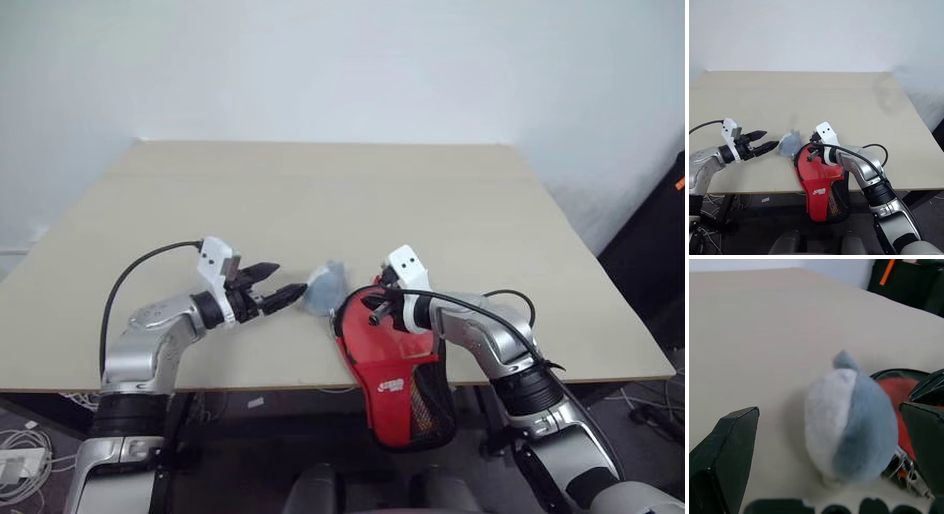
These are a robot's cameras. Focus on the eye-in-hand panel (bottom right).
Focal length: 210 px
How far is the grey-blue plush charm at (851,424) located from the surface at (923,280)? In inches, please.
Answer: Roughly 39.7 inches in a straight line.
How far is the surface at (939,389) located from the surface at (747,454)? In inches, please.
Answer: Roughly 6.1 inches in a straight line.
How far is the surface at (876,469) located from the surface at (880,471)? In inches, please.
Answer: Roughly 0.2 inches in a straight line.
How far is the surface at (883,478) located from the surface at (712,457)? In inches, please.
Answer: Roughly 5.4 inches in a straight line.
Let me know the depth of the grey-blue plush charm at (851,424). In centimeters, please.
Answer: Roughly 11.8 centimeters.
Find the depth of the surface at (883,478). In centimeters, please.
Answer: About 15.9 centimeters from the camera.
